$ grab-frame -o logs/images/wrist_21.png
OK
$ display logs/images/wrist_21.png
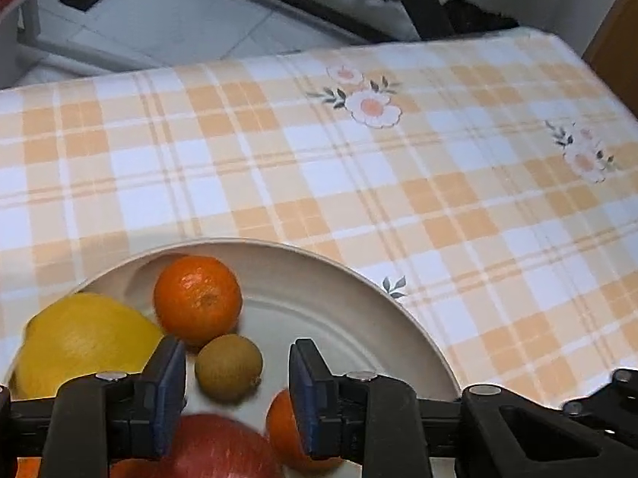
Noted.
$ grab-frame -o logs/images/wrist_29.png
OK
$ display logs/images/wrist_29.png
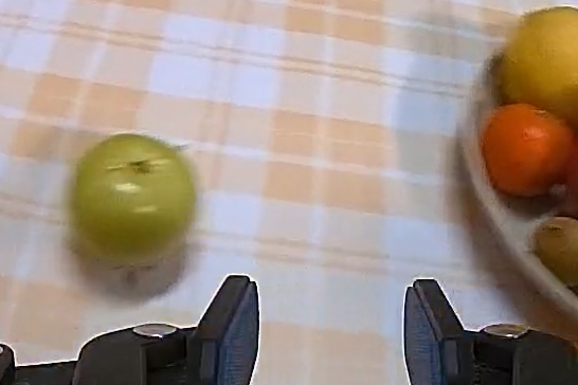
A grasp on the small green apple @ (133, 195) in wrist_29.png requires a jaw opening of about 4.5 cm.
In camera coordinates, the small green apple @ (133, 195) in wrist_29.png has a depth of 25.5 cm.
